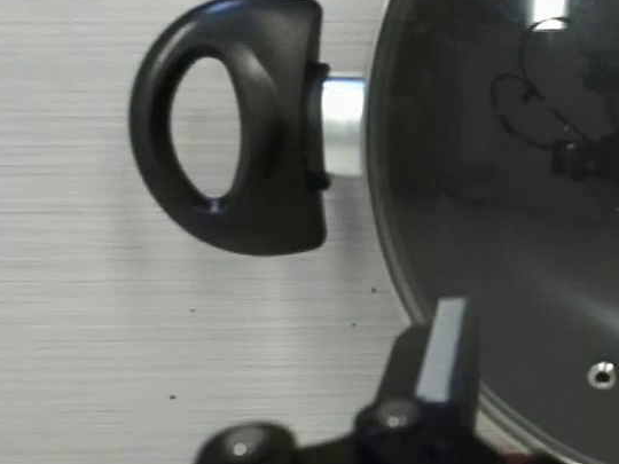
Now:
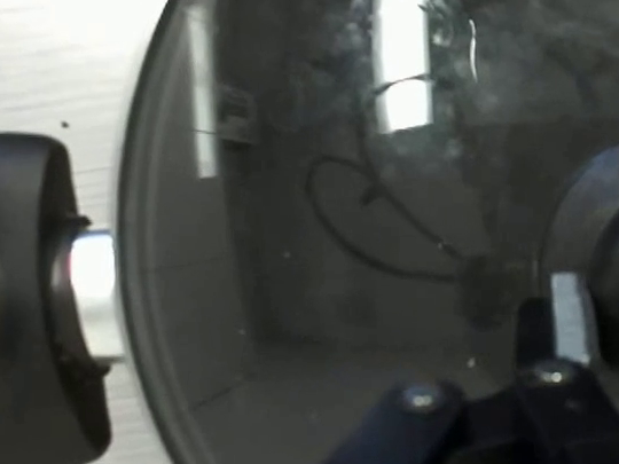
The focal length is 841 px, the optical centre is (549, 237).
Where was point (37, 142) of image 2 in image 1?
[308, 2]
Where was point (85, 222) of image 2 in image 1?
[327, 69]
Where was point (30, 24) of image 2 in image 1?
out of view
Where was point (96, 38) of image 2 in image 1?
out of view
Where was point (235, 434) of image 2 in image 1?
[426, 243]
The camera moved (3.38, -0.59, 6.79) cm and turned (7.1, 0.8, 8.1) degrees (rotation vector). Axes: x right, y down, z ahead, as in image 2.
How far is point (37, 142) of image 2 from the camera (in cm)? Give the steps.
In image 1: (308, 2)
Lens distortion: small
Without the rotation = (308, 2) rotated by (-7.1, -0.8, -8.1) degrees = (278, 146)
Parallax in x = 278 - 37 = 241 px
Pixels from centre = 278 - 549 = -271 px
Depth = (focal length * move right - pixels from centre * move ahead) / parallax = (841 * 3.38 - (-271) * 6.79) / 241 = (2842.58 - (-1840.09)) / 241 = 4682.67 / 241 = 19.4 cm
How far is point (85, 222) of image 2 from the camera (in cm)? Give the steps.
In image 1: (327, 69)
Lens distortion: small
Without the rotation = (327, 69) rotated by (-7.1, -0.8, -8.1) degrees = (304, 208)
Parallax in x = 304 - 85 = 219 px
Pixels from centre = 304 - 549 = -245 px
Depth = (focal length * move right - pixels from centre * move ahead) / parallax = (841 * 3.38 - (-245) * 6.79) / 219 = (2842.58 - (-1663.55)) / 219 = 4506.13 / 219 = 20.6 cm
